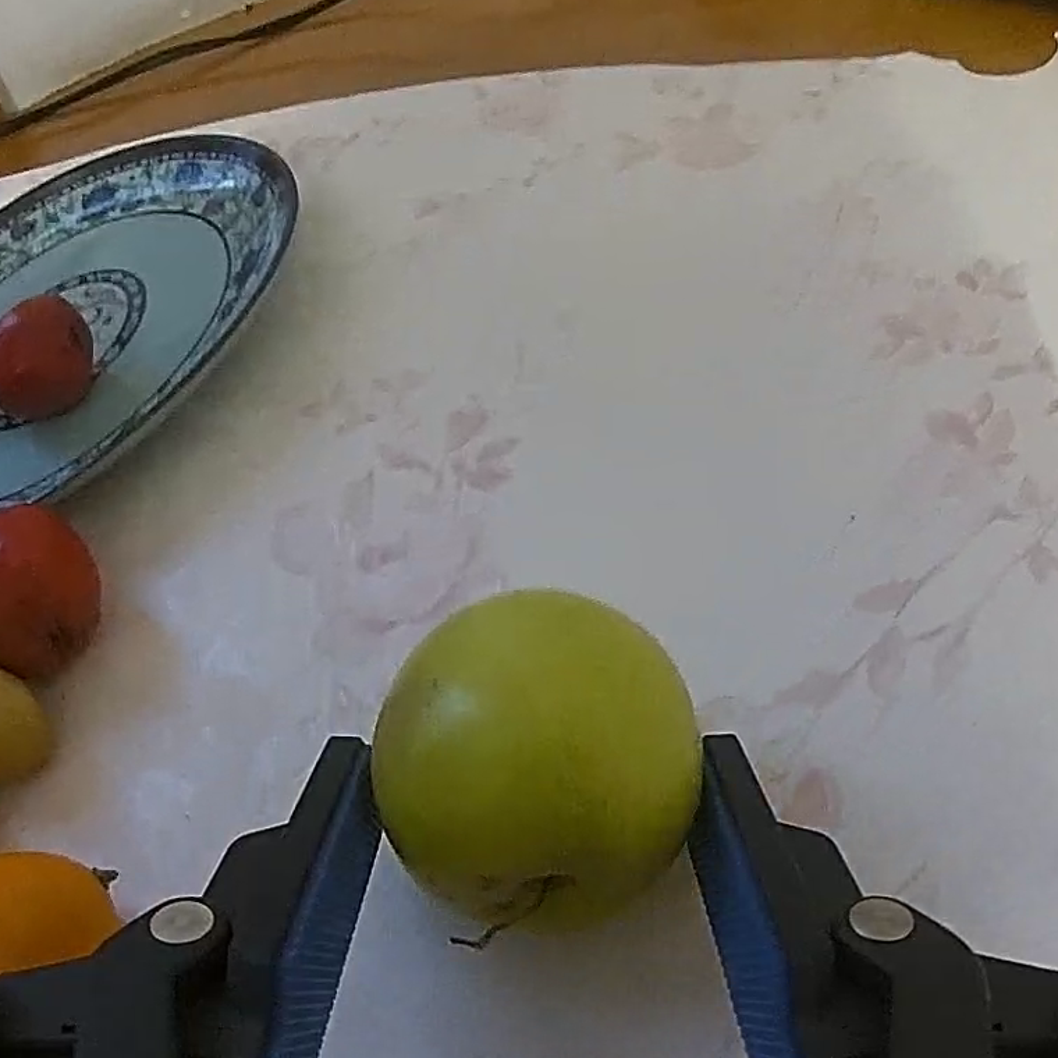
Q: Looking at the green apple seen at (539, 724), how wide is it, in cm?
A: 4.0 cm
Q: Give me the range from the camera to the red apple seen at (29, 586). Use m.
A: 0.143 m
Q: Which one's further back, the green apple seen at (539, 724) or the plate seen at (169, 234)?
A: the plate
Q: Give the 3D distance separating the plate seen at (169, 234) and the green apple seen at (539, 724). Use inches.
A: 8.8 in
